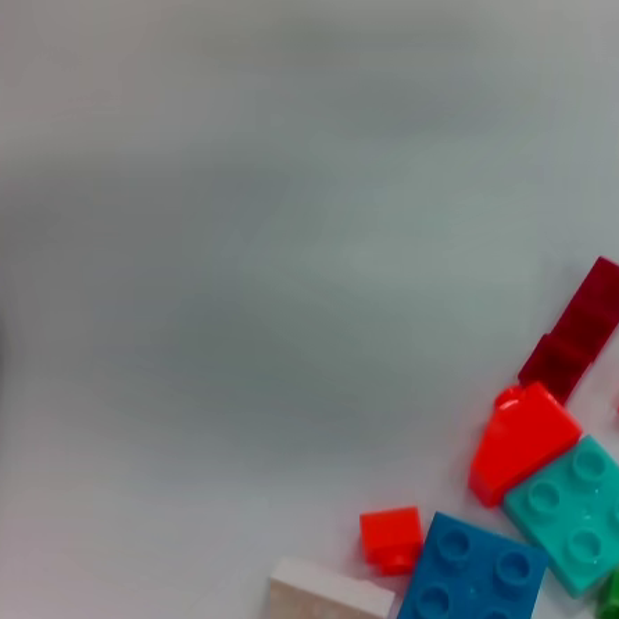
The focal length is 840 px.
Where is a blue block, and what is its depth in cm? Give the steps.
Pixel: (471, 601)
Edge pixels: (414, 572), (530, 615)
Span in pixels = √((530 − 414)² + (615 − 572)²) = 124 px
True span ≈ 3.0 cm
Distance = focal length × true span / span in pixels = 840 × 3.0 / 124 = 20.3 cm
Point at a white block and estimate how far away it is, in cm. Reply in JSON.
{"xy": [325, 611], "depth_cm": 20.9}
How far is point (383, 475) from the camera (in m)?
0.238
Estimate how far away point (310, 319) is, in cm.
26.5
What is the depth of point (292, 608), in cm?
21.1
